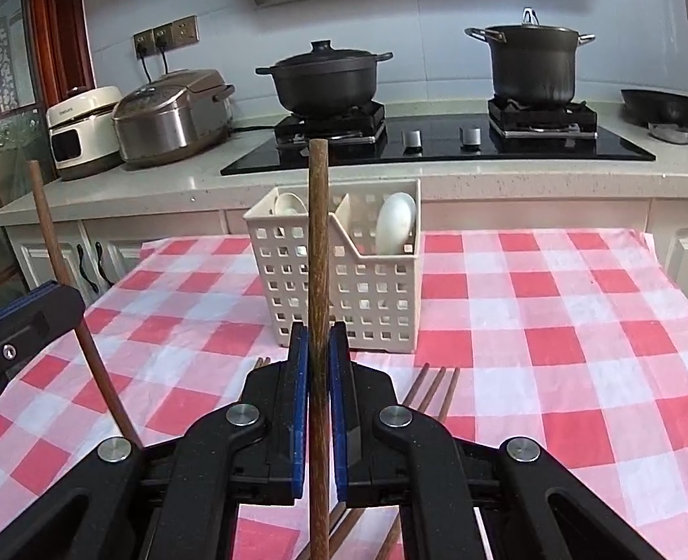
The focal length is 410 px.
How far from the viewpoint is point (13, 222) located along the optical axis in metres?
0.813

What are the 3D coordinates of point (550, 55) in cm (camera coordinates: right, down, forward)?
(40.7, -41.5, 62.3)

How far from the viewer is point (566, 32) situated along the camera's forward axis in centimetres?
59.3

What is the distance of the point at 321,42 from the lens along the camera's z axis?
2.517 feet

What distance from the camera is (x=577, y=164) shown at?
0.545 m

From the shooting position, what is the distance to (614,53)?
2.789 ft

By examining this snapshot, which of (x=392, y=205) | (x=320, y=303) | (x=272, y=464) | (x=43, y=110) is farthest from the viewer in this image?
(x=43, y=110)

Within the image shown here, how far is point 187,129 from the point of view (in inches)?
34.55

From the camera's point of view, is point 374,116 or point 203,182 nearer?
point 203,182

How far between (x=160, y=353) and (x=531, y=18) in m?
0.881

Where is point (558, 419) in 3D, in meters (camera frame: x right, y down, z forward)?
(0.175, 0.117, 0.287)

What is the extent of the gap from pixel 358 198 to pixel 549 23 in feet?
3.121

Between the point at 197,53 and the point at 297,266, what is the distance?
108.5 centimetres

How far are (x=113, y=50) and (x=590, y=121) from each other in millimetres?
1471

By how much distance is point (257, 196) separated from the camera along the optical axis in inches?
24.94

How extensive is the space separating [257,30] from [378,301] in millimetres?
1033

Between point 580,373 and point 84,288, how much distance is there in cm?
102.2

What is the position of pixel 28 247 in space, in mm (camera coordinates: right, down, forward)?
(-855, -65, 866)

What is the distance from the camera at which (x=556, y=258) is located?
499mm

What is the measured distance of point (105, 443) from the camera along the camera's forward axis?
0.216 ft

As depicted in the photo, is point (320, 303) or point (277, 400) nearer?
point (277, 400)

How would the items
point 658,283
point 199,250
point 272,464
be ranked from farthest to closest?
point 199,250 → point 658,283 → point 272,464

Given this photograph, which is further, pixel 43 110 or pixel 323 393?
pixel 43 110
